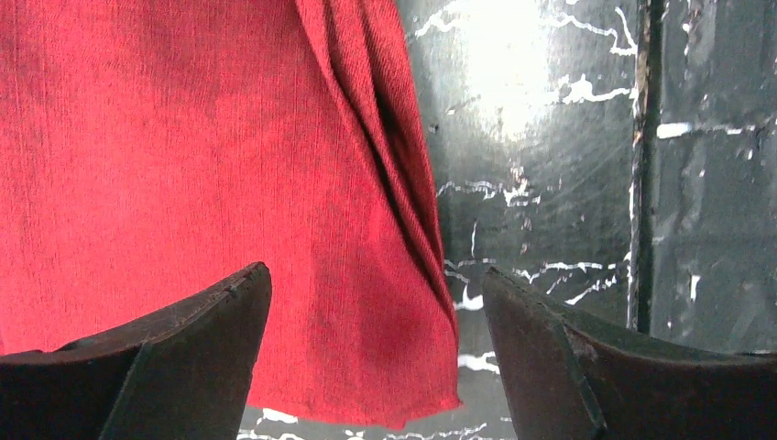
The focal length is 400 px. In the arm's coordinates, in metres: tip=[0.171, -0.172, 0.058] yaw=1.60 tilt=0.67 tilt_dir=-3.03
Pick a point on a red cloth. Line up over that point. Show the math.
Red cloth: pixel (214, 147)
Spot straight below the gripper: (382, 243)
Gap right in the picture ≈ -0.078 m
Gap up in the picture ≈ 0.045 m
Picture right, in the arm's axes = (cos(yaw), sin(yaw)) = (cos(1.60), sin(1.60)) = (-0.029, 1.000)
Picture up, in the arm's axes = (-sin(yaw), cos(yaw)) = (-1.000, -0.029)
Move = gap right × picture right + gap up × picture up = -0.078 × (-0.029, 1.000) + 0.045 × (-1.000, -0.029) = (-0.043, -0.079) m
Target = tip + move = (0.171, -0.172) + (-0.043, -0.079) = (0.128, -0.251) m
Distance to move = √((-0.043)² + (-0.079)²) = 0.090 m
Already lined up (within 0.02 m)? 0.090 ≥ 0.02, so no
